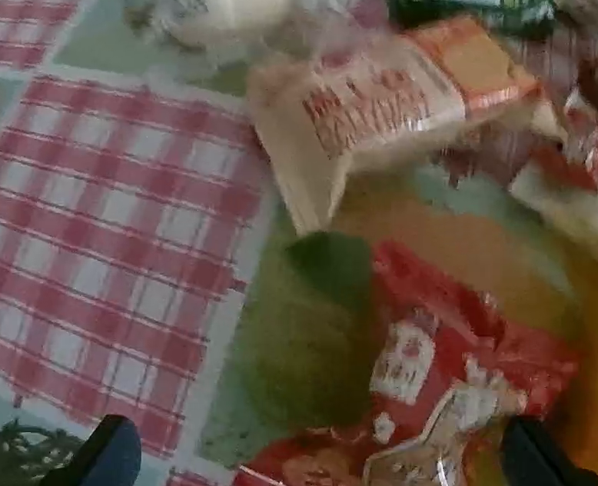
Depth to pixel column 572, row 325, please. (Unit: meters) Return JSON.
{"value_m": 0.147}
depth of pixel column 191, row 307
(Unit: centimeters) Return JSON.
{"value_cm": 15.0}
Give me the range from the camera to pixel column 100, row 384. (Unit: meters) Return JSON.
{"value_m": 0.142}
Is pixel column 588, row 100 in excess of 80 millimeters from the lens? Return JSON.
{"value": true}
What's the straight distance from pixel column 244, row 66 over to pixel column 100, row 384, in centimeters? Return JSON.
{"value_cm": 13.0}
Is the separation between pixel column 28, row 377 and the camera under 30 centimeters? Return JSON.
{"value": true}
